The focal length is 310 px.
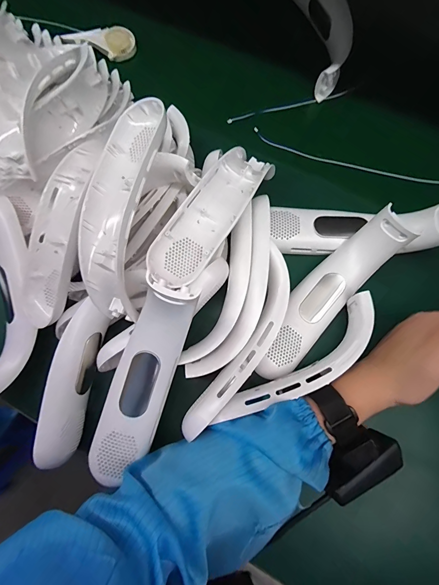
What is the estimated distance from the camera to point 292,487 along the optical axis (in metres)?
0.238

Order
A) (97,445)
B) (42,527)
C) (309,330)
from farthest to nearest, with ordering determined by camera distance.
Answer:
(309,330) > (97,445) > (42,527)

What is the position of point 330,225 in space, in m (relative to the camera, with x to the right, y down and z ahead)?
(0.120, -0.072, 0.332)

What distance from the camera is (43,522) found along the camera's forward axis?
0.215 m

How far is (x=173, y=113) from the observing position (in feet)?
1.144

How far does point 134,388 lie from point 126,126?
0.237 metres

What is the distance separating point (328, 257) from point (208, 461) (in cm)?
23.4

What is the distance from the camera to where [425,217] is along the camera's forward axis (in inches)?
12.14

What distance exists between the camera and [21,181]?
0.320 m

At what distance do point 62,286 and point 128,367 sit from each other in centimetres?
9.7

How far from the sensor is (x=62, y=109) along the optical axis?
0.312 metres

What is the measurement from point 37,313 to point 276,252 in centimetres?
24.4

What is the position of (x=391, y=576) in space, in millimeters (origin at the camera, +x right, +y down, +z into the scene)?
(166, 274, 296)

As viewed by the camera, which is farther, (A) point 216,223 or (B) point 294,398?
(A) point 216,223

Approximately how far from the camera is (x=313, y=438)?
9.63 inches

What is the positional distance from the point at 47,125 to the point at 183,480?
36.0 cm

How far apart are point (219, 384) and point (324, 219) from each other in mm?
206

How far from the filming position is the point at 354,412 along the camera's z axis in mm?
256

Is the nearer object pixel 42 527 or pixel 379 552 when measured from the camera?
pixel 42 527

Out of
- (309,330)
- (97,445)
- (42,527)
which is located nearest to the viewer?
(42,527)

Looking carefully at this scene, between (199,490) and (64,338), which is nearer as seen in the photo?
(199,490)

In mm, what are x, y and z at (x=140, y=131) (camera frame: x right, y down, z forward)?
(-74, -152, 288)

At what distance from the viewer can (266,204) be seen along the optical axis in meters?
0.308
